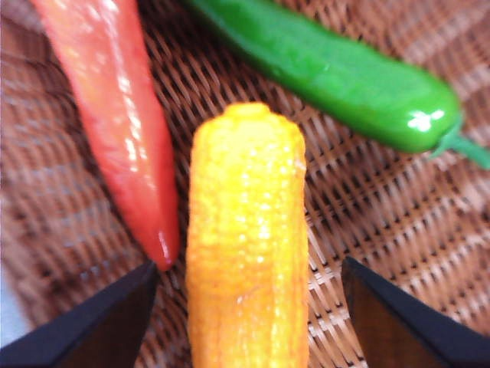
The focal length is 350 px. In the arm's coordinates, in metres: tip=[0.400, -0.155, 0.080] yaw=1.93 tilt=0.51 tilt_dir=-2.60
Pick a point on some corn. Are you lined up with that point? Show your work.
Corn: pixel (246, 238)
Where the gripper would land: (253, 268)
Error right in the image ≈ -0.001 m
Error up in the image ≈ 0.011 m
Image right, in the arm's axes = (cos(yaw), sin(yaw)) = (cos(1.93), sin(1.93)) = (-0.352, 0.936)
Image up, in the arm's axes = (-sin(yaw), cos(yaw)) = (-0.936, -0.352)
Move = error right × image right + error up × image up = -0.001 × (-0.352, 0.936) + 0.011 × (-0.936, -0.352) = (-0.010, -0.005) m
New position = tip + move = (0.400, -0.155) + (-0.010, -0.005) = (0.390, -0.160) m
Distance to move = √((-0.010)² + (-0.005)²) = 0.011 m
Lined up (within 0.02 m)? 0.011 < 0.02, so yes
